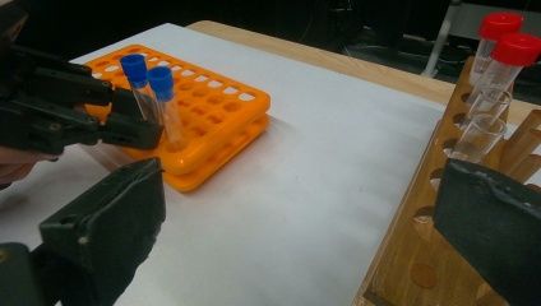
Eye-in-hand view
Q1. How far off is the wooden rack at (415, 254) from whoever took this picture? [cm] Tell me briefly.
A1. Estimated at 11.6 centimetres.

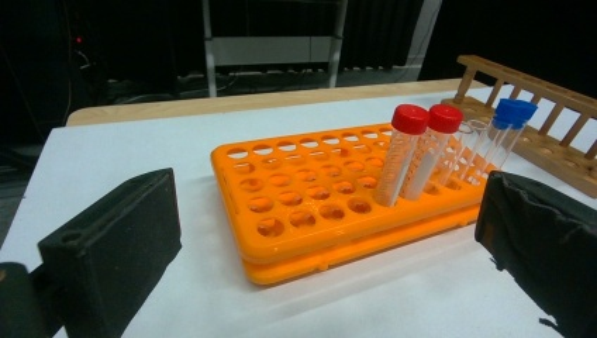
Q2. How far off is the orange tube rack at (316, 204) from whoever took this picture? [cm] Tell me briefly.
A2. Estimated at 21.9 centimetres.

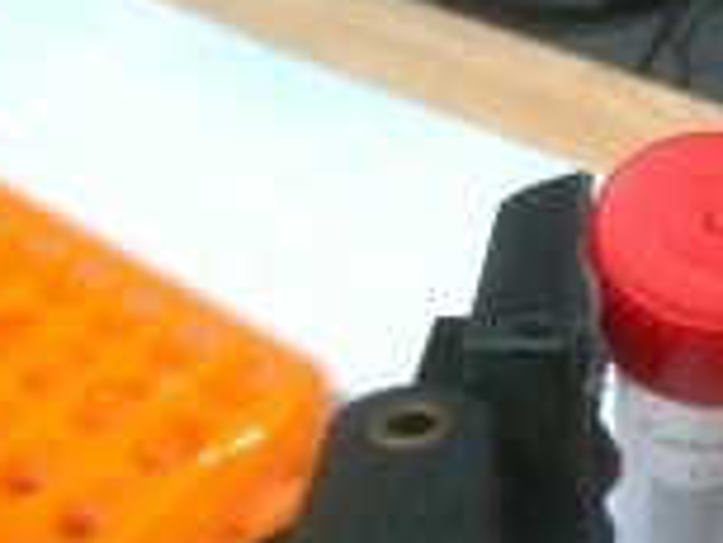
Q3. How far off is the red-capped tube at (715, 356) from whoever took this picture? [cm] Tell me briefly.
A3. Estimated at 7.9 centimetres.

